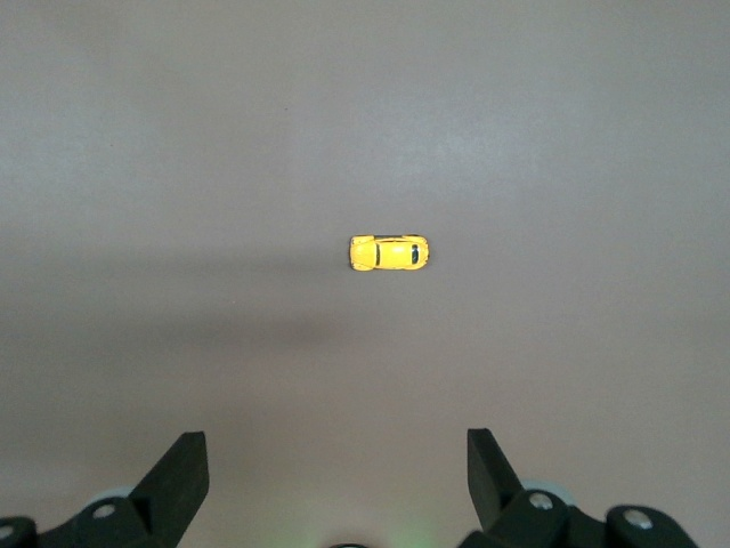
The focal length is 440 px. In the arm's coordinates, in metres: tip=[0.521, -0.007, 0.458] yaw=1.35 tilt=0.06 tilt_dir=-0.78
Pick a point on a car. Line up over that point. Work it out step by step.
Car: at (388, 252)
Where the gripper would land: (366, 267)
Offset right in the picture ≈ 0.029 m
Offset up in the picture ≈ 0.020 m
Picture right, in the arm's axes = (cos(yaw), sin(yaw)) = (cos(1.35), sin(1.35)) = (0.219, 0.976)
Picture up, in the arm's axes = (-sin(yaw), cos(yaw)) = (-0.976, 0.219)
Move = offset right × picture right + offset up × picture up = 0.029 × (0.219, 0.976) + 0.020 × (-0.976, 0.219) = (-0.013, 0.033) m
Goal = tip + move = (0.521, -0.007) + (-0.013, 0.033) = (0.508, 0.026) m
Distance to move = √((-0.013)² + 0.033²) = 0.035 m
Lined up already (within 0.02 m)? 0.035 ≥ 0.02, so no
